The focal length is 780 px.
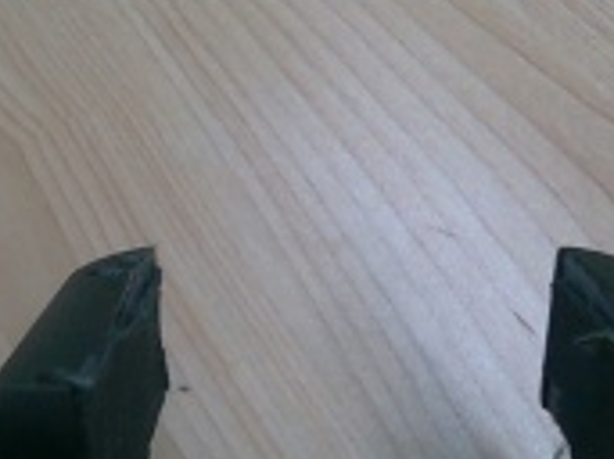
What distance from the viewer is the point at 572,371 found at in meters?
0.093

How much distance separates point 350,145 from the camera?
17.7 centimetres

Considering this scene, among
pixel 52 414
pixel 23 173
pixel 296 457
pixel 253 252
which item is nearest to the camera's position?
pixel 52 414

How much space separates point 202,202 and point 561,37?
0.091 metres

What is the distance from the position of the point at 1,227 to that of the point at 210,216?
51mm

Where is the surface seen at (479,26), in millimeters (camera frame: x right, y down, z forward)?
(41, -48, 188)

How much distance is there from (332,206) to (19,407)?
10.9 centimetres

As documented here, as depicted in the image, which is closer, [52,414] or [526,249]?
[52,414]

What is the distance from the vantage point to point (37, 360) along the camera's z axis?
72 millimetres

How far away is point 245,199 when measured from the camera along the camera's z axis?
0.574 ft

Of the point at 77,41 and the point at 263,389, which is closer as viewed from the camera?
the point at 263,389

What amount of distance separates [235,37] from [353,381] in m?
0.096

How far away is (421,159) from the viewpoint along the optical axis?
0.173 m

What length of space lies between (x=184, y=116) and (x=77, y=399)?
129 mm

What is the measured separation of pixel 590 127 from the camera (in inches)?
6.68

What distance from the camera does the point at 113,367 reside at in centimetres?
7.5

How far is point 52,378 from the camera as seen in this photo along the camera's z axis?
0.070m

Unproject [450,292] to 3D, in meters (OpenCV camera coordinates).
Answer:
(0.029, 0.013, 0.156)

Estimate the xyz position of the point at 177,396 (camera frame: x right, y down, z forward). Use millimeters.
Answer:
(-26, 34, 155)

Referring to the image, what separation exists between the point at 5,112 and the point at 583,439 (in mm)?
164

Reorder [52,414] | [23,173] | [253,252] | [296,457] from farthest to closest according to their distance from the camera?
[23,173] → [253,252] → [296,457] → [52,414]

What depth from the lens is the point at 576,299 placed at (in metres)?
0.093

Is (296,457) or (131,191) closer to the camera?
(296,457)
